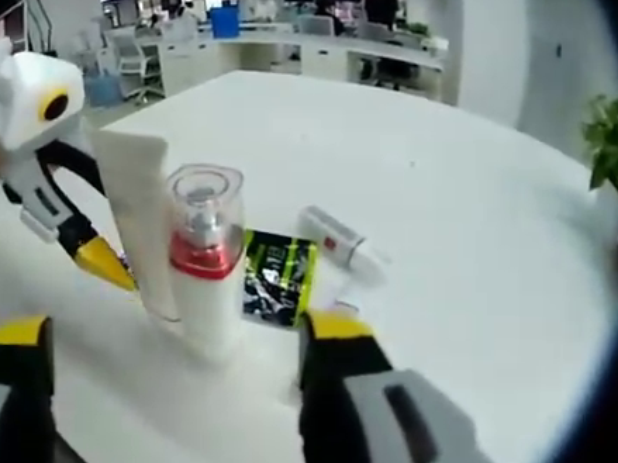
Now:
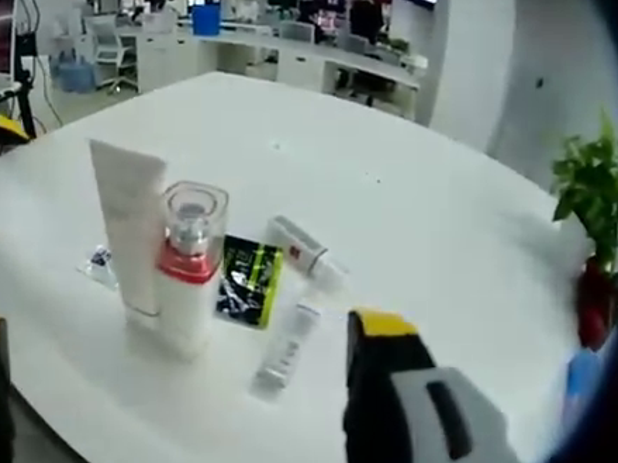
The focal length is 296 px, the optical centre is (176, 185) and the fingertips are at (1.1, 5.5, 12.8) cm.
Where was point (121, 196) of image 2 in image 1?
[127, 187]
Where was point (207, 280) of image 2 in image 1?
[226, 275]
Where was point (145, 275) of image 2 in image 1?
[162, 275]
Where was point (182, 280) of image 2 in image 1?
[199, 277]
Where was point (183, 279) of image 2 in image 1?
[200, 275]
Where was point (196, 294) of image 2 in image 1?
[216, 292]
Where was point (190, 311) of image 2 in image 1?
[212, 313]
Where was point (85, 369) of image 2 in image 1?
[105, 382]
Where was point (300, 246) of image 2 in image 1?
[335, 237]
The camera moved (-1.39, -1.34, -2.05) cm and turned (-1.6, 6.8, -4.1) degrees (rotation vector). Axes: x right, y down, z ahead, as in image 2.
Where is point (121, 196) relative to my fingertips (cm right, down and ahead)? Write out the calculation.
Same point in image 1: (127, 187)
Lens distortion: small
With the camera's turn undone = (127, 187) rotated by (1.6, -6.8, 4.1) degrees = (90, 174)
Disparity in x = 90 − 121 = -31 px
Pixels from centre = 90 − 176 = -86 px
Depth = (focal length × move right − pixels from centre × move ahead) ÷ disparity = (296 × (-1.39) − (-86) × (-2.05)) ÷ (-31) = (-411.44 − 176.3) ÷ (-31) = -587.74 ÷ (-31) = 19.0 cm
Right of the camera = (x − centre x) × depth ÷ focal length = (121 − 176) × 19.0 ÷ 296 = -3.5 cm
Down from the camera = (y − centre y) × depth ÷ focal length = (196 − 185) × 19.0 ÷ 296 = 0.7 cm
From the fingertips = (right, down, depth) − fingertips = (-3.5, 0.7, 19.0) − (1.1, 5.5, 12.8) = (-4.6, -4.8, 6.2) cm
Between the fingers? no
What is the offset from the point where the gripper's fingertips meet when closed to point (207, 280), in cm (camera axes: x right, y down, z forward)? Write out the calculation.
Same point in image 1: (226, 275)
Lens distortion: small
With the camera's turn undone = (226, 275) rotated by (1.6, -6.8, 4.1) degrees = (184, 267)
Disparity in x = 184 − 207 = -23 px
Pixels from centre = 184 − 176 = 8 px
Depth = (focal length × move right − pixels from centre × move ahead) ÷ disparity = (296 × (-1.39) − 8 × (-2.05)) ÷ (-23) = (-411.44 − (-16.4)) ÷ (-23) = -395.04 ÷ (-23) = 17.2 cm
Right of the camera ≈ 1.9 cm
Down from the camera ≈ 5.8 cm
From the fingertips = (right, down, depth) − fingertips = (1.9, 5.8, 17.2) − (1.1, 5.5, 12.8) = (0.8, 0.3, 4.4) cm
Between the fingers? no
